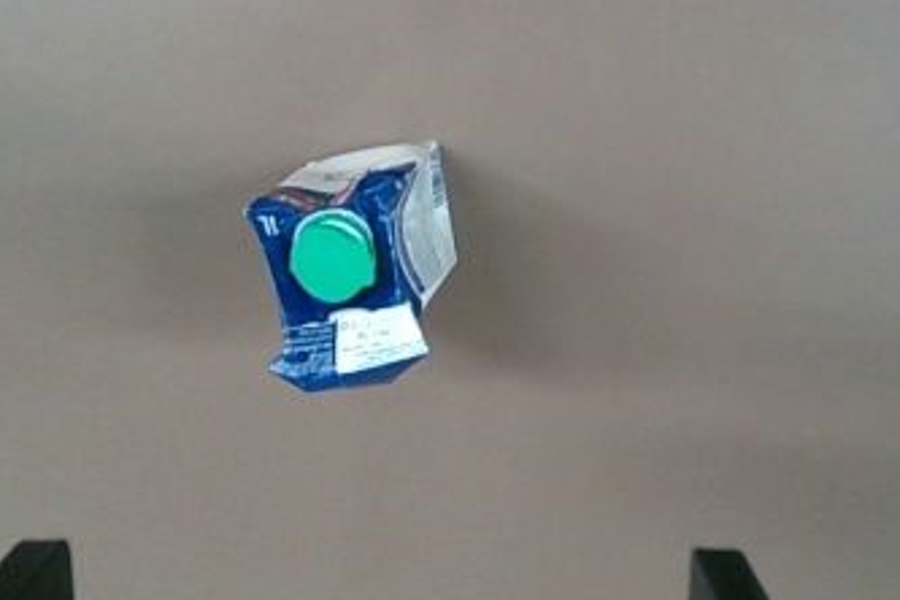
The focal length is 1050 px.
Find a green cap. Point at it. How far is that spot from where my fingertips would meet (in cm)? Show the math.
Where the fingertips would meet: pixel (392, 574), depth ~ 16.4 cm
Green cap: pixel (331, 263), depth ~ 40.8 cm
Forward = object depth - fingertip depth = 40.8 - 16.4 = 24.4 cm
Right of the fingertips ~ -4.0 cm
Down from the fingertips ~ -3.2 cm
Distance = sqrt(forward**2 + right**2 + down**2) = sqrt(24.4**2 + (-4.0)**2 + (-3.2)**2) = 24.9 cm
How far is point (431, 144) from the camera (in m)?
0.57
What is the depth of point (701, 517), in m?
0.60
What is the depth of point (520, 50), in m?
0.57
